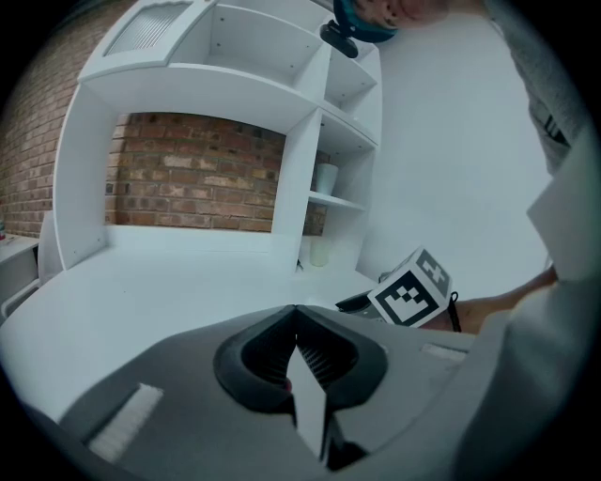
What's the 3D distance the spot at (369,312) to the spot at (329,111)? Approximately 498 millimetres.
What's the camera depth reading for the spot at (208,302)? About 255 millimetres.
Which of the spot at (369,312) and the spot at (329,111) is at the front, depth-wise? The spot at (369,312), by the look of it.
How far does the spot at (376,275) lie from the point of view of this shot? I'd estimate 802 millimetres.
